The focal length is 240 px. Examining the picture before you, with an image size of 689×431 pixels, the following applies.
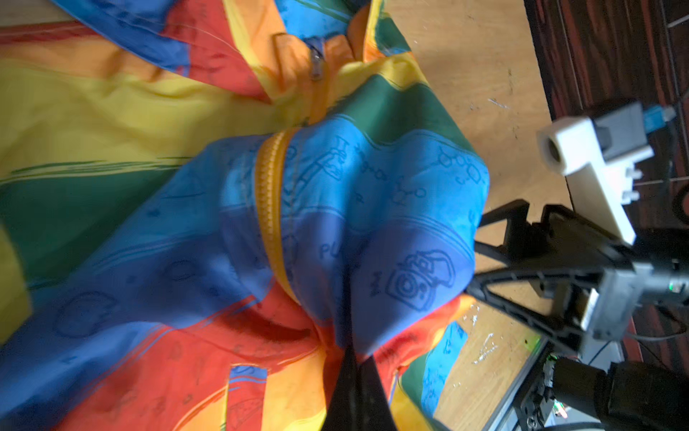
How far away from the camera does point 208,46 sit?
17.1cm

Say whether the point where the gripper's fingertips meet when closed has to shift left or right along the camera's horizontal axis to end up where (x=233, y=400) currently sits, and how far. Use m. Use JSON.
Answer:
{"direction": "left", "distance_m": 0.081}

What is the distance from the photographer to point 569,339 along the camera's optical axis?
157mm

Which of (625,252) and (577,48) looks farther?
(577,48)

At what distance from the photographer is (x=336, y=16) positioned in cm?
23.4

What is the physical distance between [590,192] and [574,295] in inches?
2.73

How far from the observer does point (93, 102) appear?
0.144 m

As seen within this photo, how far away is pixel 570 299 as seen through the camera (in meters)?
0.153

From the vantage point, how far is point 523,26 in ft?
1.437

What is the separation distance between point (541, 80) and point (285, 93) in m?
0.530

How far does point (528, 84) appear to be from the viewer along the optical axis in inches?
17.58

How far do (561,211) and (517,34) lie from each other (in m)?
0.388

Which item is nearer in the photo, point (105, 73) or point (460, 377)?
point (105, 73)

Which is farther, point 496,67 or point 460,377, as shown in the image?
point 496,67

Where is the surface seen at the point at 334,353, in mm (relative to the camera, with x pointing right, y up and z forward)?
(-5, -54, 100)

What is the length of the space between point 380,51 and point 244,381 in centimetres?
28.4

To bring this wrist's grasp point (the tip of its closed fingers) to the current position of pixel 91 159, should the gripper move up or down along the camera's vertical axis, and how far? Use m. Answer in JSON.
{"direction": "up", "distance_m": 0.081}

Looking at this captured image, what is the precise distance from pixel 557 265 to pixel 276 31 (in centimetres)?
26.3

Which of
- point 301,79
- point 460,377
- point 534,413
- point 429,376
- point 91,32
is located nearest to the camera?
point 91,32

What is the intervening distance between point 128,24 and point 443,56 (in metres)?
0.336

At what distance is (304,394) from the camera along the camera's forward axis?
192 mm

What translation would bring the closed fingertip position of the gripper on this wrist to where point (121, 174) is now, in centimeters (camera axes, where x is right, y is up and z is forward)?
(-13.9, 7.4, 5.2)

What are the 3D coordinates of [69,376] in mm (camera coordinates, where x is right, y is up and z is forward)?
(-144, -78, 125)

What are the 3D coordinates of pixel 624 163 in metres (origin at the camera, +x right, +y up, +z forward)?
(0.176, 0.031, 0.152)

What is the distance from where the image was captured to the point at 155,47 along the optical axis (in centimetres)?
15.7

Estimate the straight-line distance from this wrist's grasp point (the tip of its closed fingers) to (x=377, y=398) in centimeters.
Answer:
3.4

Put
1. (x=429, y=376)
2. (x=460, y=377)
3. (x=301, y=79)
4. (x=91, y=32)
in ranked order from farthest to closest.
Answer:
(x=460, y=377) → (x=429, y=376) → (x=301, y=79) → (x=91, y=32)
